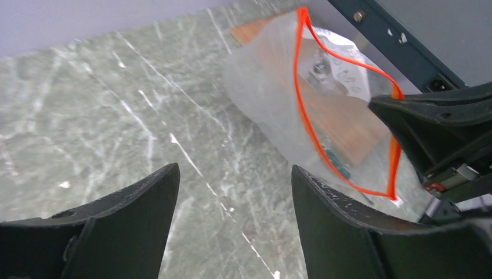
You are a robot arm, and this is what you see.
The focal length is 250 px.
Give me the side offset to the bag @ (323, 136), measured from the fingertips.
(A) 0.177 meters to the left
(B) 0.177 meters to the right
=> B
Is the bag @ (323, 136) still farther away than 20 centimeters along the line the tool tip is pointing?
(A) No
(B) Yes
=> B
